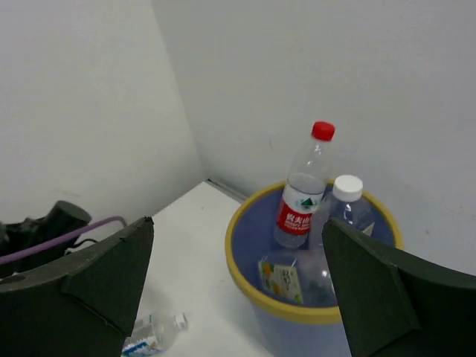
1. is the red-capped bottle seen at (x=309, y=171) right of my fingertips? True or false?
True
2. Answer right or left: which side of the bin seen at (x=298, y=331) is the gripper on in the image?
left
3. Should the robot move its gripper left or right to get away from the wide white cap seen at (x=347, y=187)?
left
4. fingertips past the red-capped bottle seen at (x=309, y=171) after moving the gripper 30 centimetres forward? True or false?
True
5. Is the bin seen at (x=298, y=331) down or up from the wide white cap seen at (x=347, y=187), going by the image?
down
